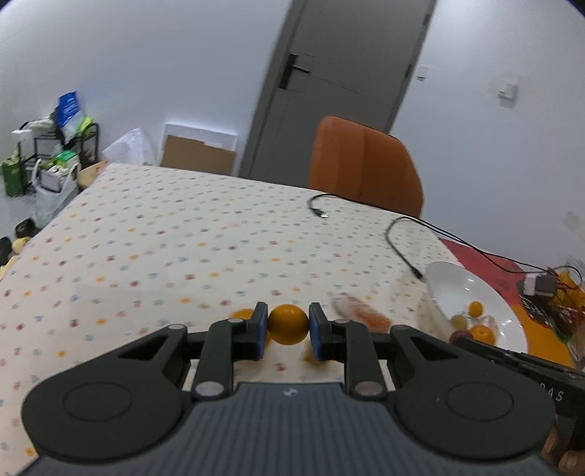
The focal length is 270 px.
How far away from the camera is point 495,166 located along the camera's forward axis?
2.729 ft

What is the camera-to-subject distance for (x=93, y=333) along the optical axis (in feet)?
0.53

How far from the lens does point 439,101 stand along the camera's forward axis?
1.16m

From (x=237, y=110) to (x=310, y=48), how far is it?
0.56m

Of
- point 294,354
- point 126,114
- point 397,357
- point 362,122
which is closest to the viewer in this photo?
point 397,357

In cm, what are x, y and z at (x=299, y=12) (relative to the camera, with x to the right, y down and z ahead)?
(5.1, -128.7, 110.6)

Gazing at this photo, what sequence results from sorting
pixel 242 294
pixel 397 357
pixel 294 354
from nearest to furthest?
1. pixel 397 357
2. pixel 294 354
3. pixel 242 294

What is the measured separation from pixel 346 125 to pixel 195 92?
1.11 meters

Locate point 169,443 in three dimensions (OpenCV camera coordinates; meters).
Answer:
(-0.024, 0.039, 0.039)

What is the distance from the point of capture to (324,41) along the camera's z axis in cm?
122.9

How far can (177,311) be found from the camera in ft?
0.69

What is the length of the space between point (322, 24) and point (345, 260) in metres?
1.51

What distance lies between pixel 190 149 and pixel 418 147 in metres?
1.29

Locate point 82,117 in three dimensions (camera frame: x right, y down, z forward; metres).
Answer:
(-1.232, -0.753, 1.129)

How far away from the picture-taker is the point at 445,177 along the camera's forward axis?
1125 mm

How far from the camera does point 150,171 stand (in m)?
0.40

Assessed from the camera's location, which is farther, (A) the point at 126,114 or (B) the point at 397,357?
(A) the point at 126,114

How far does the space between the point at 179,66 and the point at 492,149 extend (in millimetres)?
1611

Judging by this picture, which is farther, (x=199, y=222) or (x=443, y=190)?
(x=443, y=190)

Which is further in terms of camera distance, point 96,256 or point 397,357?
point 96,256

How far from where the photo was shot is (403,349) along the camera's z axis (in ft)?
0.26

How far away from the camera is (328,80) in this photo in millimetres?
1372

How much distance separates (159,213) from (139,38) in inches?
58.79
